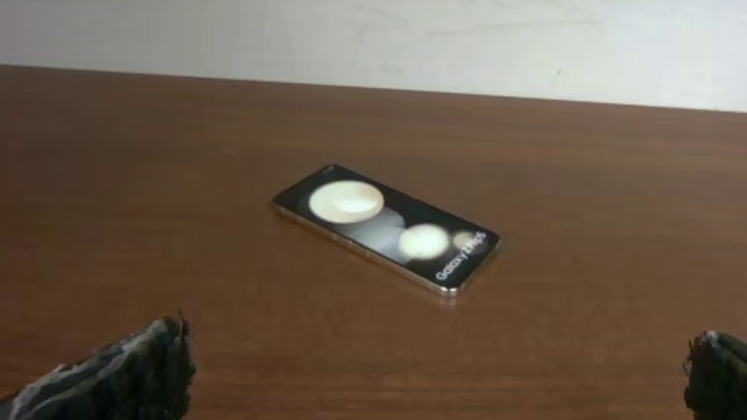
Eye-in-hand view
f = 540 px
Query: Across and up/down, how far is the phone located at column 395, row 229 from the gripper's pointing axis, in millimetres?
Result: left by 40, down by 143
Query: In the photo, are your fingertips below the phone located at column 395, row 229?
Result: yes
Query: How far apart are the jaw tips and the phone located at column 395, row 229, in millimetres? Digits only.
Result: 302
